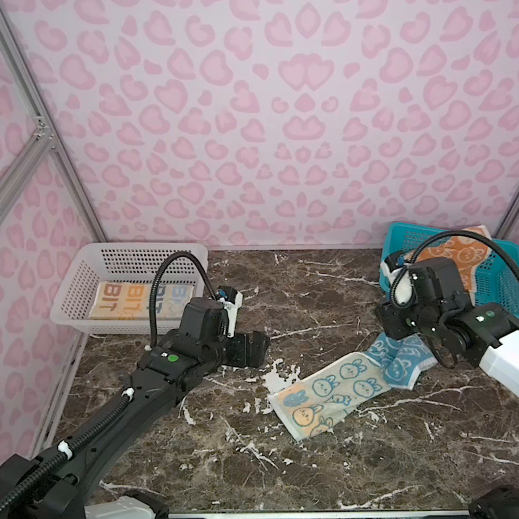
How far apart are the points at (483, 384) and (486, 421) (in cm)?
9.1
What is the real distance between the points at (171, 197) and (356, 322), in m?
0.606
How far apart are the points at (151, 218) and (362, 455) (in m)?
0.837
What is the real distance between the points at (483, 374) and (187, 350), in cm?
71.5
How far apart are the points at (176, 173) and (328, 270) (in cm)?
49.4
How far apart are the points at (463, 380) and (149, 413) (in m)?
0.736
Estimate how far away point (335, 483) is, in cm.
81.4
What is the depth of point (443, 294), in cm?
58.5
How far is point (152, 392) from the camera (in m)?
0.541
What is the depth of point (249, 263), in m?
1.197
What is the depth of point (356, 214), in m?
1.179
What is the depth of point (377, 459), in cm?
84.3
